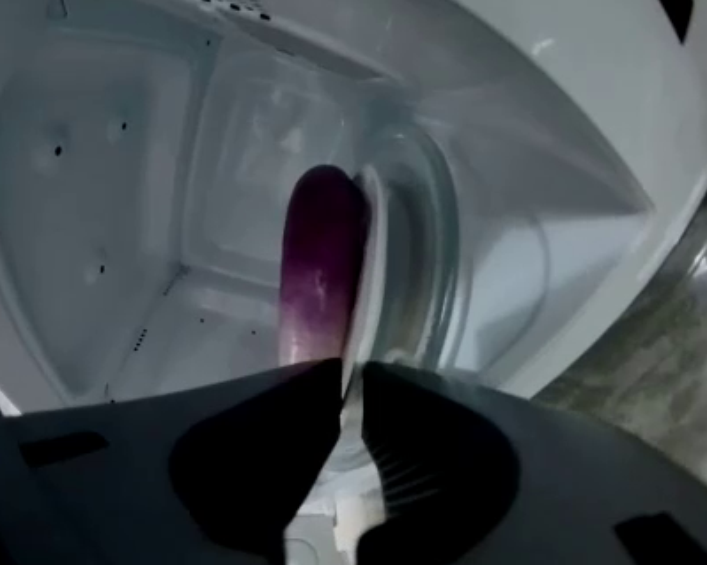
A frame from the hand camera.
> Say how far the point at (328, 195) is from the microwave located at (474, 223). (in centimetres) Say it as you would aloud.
microwave not visible
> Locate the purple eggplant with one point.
(321, 257)
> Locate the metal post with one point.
not in frame
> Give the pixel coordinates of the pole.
no pole visible
